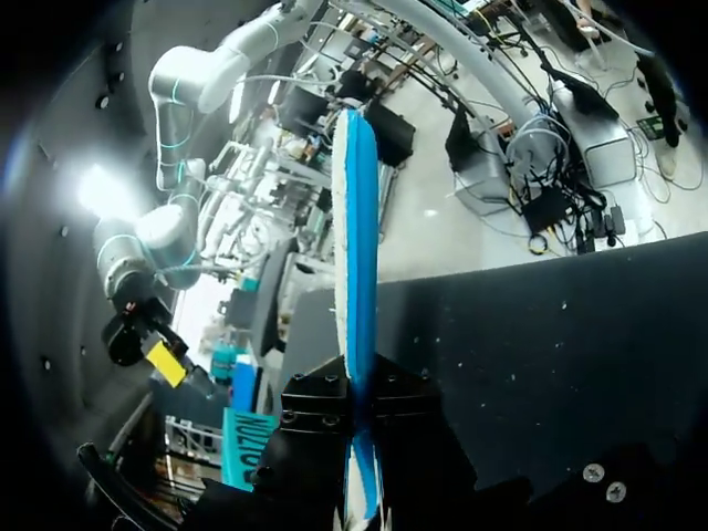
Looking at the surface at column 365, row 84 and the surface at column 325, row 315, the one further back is the surface at column 365, row 84.
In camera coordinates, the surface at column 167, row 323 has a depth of 8.9 inches.
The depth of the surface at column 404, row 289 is 11.4 inches.
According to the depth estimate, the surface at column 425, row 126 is 72.4 inches from the camera.
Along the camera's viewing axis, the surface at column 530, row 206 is 28.0 inches out.
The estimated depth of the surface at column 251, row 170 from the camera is 59.6 inches.
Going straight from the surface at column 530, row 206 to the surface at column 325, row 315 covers 33.3 inches.
